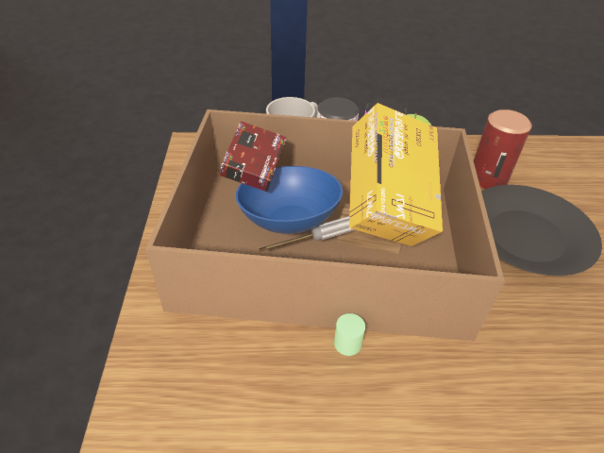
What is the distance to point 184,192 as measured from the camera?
0.656 m

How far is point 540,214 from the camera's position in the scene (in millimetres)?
777

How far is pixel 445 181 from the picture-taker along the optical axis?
805 mm

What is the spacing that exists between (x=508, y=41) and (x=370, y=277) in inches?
123.74

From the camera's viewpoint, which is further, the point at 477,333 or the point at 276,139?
the point at 276,139

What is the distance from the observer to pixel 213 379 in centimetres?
56.4

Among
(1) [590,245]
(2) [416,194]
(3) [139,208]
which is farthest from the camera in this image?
(3) [139,208]

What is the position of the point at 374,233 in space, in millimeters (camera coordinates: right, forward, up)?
(89, 599, -9)

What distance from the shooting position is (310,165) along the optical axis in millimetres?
809

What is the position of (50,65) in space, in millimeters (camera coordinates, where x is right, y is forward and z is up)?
(-1425, 2738, 911)

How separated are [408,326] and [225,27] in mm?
3006

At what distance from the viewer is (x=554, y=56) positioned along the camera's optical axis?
3005 millimetres

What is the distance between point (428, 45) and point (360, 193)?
2.809 metres

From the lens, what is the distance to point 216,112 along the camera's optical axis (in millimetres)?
754

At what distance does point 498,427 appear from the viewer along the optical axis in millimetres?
533

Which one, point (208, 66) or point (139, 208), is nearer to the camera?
point (139, 208)

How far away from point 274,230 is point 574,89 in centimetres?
271.6

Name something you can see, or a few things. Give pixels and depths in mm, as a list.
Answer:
- can (500, 147): 760 mm
- box (394, 177): 575 mm
